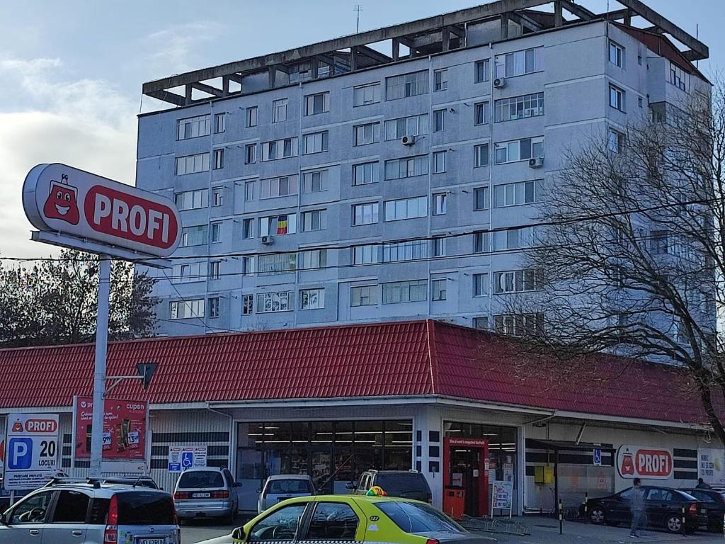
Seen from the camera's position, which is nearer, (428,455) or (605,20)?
(428,455)

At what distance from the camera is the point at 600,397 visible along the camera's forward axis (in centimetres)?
3588

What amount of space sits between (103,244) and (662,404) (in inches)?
817

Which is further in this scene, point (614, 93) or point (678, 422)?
point (614, 93)

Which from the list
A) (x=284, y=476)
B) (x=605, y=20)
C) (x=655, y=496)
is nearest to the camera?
(x=284, y=476)

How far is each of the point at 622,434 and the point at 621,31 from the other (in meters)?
34.9

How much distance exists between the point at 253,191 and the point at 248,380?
46.6 meters

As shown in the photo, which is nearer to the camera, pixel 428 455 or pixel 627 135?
pixel 428 455

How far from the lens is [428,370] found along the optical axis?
2981 centimetres

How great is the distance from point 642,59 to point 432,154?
1443 centimetres

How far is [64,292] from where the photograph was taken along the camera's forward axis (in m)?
61.9

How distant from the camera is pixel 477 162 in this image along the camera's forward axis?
69.1 m

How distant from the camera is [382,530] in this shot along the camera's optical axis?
46.0 ft

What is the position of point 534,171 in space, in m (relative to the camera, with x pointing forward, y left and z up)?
(66.06, -10.51, 6.15)

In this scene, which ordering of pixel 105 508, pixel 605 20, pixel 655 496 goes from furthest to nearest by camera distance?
pixel 605 20 → pixel 655 496 → pixel 105 508

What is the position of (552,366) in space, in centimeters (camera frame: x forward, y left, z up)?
(3241, -568, -283)

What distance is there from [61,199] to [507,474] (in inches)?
622

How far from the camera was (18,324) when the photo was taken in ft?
204

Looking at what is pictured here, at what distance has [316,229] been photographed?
75.4 m

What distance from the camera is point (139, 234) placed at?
101 ft

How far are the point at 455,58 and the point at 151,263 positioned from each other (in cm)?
4232

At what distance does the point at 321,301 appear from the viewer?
74.8m

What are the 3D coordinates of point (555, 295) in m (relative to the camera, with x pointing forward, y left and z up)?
(33.22, -5.91, -0.73)
